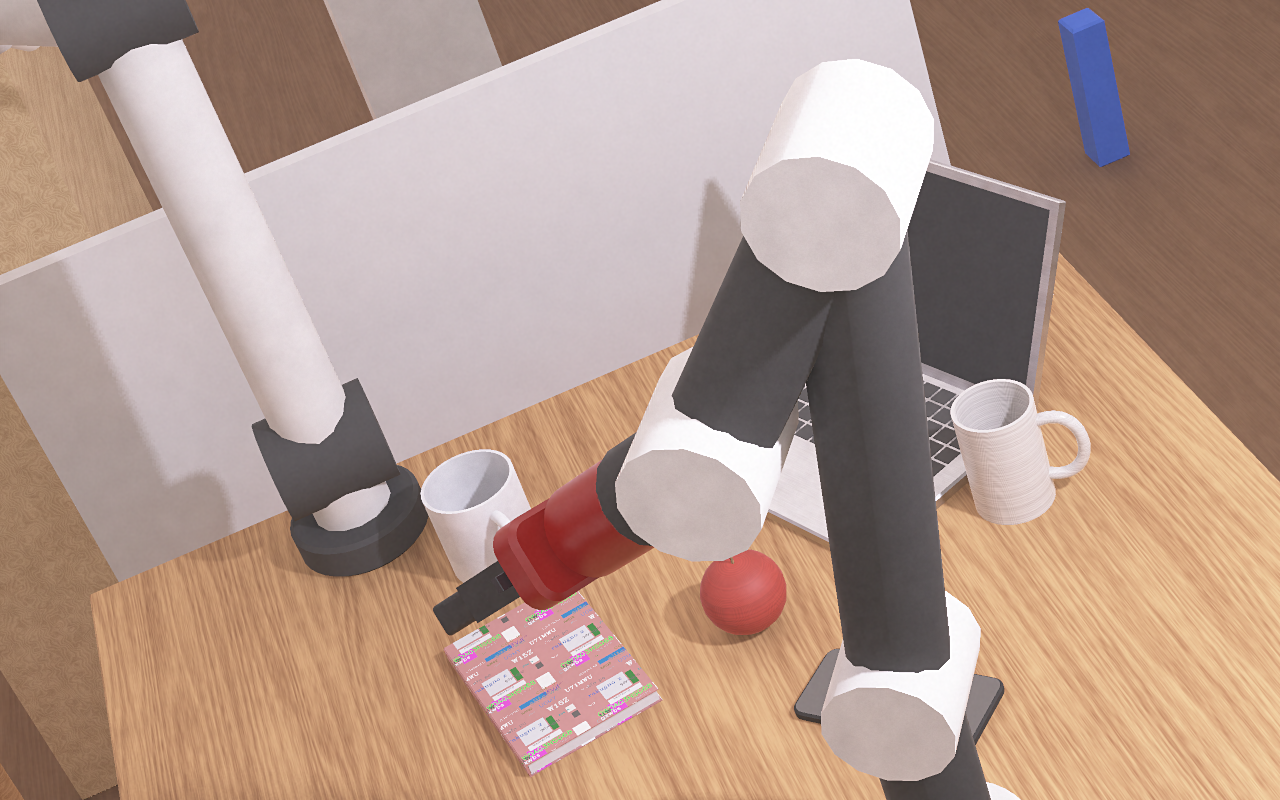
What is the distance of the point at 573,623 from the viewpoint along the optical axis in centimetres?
188.3

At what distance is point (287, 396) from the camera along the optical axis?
1.956 meters

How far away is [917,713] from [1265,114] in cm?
236.0

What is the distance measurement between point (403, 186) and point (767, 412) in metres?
1.035

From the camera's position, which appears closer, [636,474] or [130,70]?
[636,474]

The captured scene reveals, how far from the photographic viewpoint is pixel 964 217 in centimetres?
194.4

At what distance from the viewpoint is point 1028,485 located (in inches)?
71.66

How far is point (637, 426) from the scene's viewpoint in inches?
82.46

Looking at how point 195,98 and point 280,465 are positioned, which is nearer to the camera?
point 195,98

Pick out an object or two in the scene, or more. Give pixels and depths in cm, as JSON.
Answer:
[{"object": "book", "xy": [551, 679], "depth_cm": 183.6}]

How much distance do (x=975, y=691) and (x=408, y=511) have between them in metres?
0.581

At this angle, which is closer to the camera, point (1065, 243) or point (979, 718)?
point (979, 718)

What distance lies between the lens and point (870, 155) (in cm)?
117.6

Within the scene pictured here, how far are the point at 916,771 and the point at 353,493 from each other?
0.728 m

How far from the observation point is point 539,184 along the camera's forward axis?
2285mm

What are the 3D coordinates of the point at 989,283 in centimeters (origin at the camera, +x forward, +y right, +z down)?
(193.4, 29.6, -9.9)

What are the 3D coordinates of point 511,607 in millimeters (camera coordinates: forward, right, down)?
(1943, -109, 176)

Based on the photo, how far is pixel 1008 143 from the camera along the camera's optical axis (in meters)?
3.690
